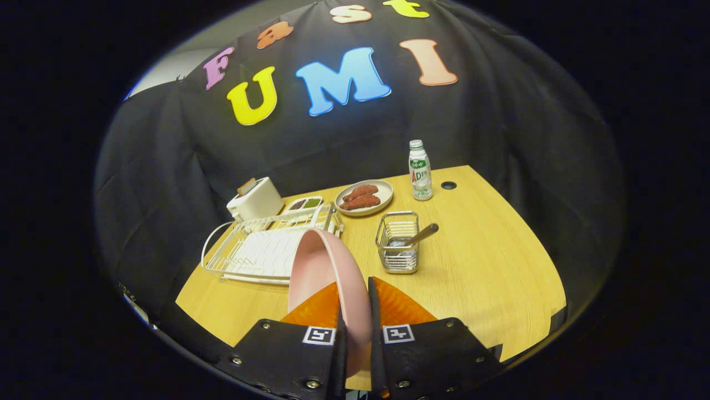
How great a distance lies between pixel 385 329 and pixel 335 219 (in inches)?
18.32

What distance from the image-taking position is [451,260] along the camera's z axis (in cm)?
31.4

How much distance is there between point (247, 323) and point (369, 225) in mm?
441

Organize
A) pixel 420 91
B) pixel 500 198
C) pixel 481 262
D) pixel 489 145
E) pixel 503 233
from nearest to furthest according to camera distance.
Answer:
pixel 481 262, pixel 503 233, pixel 500 198, pixel 420 91, pixel 489 145

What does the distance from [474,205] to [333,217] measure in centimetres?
41.8

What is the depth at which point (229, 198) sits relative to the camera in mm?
908

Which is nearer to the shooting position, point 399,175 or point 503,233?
point 503,233

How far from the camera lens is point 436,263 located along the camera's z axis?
1.053ft

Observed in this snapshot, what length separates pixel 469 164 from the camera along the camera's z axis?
2.195 ft

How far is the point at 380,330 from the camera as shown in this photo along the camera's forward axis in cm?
6.9

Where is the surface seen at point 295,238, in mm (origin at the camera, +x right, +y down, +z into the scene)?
(-192, 106, 505)

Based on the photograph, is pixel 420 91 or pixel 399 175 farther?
pixel 399 175

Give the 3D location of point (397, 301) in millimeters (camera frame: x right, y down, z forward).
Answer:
(23, 67, 97)

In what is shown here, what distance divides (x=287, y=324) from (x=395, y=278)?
0.29 m

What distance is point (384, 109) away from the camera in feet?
1.94

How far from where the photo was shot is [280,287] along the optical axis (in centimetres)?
36.2

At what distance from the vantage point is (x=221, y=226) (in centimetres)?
86.4

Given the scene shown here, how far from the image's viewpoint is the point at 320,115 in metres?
0.64

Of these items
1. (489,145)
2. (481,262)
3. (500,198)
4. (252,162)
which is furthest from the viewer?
(252,162)

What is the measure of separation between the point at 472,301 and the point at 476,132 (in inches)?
28.02

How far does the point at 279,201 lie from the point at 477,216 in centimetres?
73.0

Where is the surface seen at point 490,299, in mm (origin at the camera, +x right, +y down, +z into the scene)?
(215, 174, 203)

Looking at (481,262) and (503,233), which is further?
(503,233)
